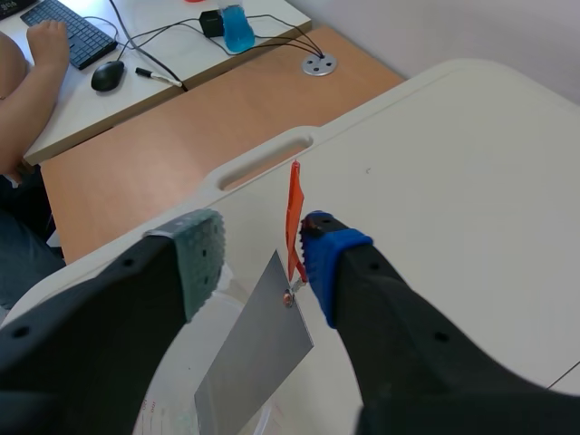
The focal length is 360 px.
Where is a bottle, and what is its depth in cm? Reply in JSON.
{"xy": [238, 33], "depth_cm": 78.8}
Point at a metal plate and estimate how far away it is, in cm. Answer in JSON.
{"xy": [317, 67], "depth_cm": 75.1}
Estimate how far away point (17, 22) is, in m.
1.011
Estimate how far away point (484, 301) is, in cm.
24.4
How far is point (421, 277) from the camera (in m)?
0.259
